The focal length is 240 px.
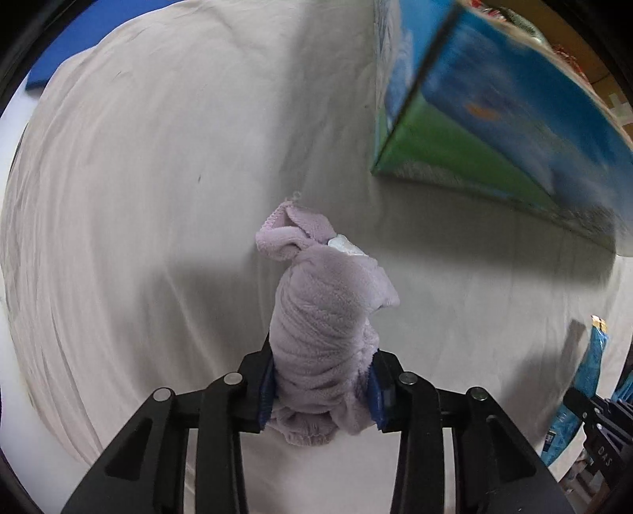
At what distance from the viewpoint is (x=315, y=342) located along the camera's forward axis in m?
0.083

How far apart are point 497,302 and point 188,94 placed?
0.231 meters

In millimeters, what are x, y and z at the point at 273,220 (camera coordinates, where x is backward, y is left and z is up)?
(-102, 19, 21)

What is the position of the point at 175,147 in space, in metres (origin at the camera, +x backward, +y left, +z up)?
(-0.113, 0.085, 0.073)

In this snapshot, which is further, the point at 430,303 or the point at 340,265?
the point at 430,303

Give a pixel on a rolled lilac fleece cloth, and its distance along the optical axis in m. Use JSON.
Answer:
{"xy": [320, 316], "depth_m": 0.082}

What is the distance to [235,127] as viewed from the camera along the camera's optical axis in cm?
11.2

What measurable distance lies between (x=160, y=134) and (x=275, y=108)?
78 millimetres

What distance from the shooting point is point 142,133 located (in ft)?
0.372

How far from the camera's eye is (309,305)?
3.26 inches

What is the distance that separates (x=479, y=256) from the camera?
0.110 m

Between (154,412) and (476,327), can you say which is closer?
(154,412)

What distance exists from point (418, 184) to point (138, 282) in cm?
16.7

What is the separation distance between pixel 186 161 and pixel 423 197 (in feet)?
0.427

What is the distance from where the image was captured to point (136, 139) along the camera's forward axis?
114 millimetres

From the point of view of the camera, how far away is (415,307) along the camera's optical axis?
0.112 metres

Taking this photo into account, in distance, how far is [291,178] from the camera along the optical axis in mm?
112

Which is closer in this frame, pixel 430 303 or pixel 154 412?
pixel 154 412

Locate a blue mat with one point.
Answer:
(79,47)

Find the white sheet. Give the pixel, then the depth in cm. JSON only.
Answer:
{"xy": [138, 178], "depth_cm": 11.5}
